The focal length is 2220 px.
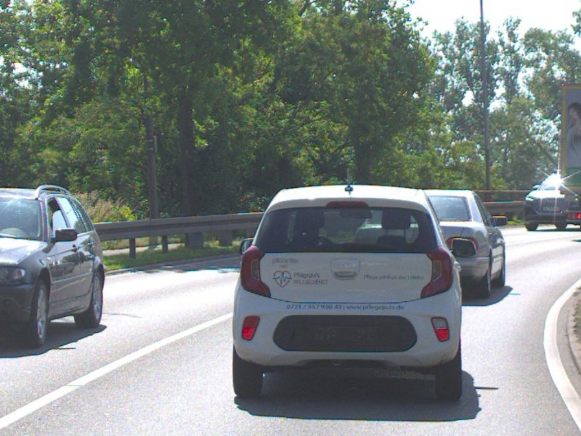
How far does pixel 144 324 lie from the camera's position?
74.2 ft

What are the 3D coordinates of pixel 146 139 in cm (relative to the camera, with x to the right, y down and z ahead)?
(-370, -200, 5695)

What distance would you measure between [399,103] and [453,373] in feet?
152

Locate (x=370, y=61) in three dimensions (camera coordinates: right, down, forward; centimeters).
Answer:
(215, -416, 5958)

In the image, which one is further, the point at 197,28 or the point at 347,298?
the point at 197,28

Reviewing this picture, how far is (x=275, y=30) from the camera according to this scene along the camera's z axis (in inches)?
1845

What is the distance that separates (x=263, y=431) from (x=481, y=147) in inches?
2418

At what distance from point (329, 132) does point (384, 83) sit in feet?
10.5

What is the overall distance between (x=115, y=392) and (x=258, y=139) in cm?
4374

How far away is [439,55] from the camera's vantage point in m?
66.4

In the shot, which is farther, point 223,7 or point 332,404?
point 223,7

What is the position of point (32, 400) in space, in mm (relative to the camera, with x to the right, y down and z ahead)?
(-1769, 1244, 15218)

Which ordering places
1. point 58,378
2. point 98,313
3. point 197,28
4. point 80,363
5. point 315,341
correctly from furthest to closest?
point 197,28 → point 98,313 → point 80,363 → point 58,378 → point 315,341

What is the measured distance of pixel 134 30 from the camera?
149ft

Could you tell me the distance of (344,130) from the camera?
205 ft

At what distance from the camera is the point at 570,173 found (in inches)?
2068

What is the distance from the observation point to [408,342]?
14.7 meters

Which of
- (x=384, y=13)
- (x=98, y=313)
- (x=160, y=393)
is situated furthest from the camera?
(x=384, y=13)

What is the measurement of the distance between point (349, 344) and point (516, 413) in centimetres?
118

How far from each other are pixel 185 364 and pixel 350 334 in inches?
153

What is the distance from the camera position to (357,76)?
60.5 metres

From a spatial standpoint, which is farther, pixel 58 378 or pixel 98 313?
pixel 98 313

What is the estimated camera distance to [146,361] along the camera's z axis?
1848cm
